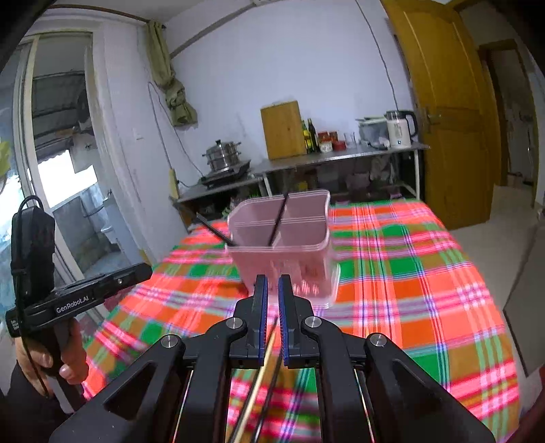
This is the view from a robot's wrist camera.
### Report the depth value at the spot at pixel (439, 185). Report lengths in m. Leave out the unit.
1.126

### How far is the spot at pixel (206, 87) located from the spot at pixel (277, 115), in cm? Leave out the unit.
70.1

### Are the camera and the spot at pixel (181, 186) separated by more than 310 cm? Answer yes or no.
no

